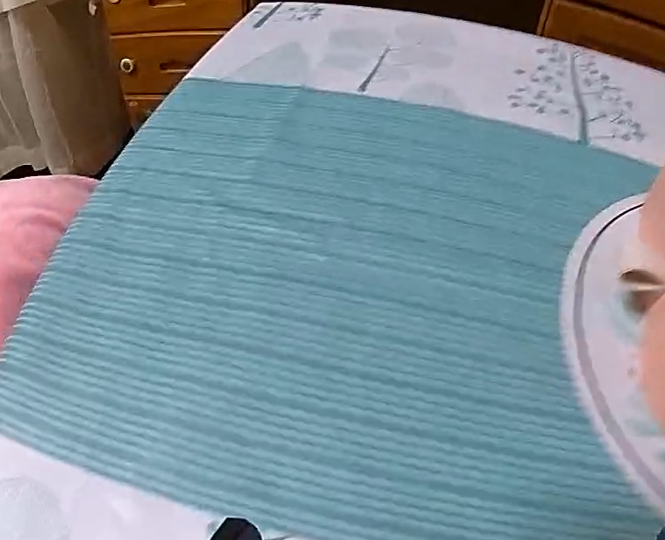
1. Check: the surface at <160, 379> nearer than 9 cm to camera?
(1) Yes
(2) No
(2) No
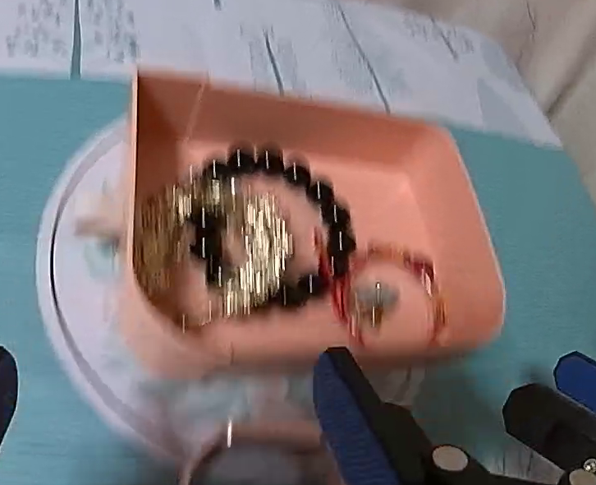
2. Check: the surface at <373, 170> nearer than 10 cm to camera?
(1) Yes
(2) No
(2) No
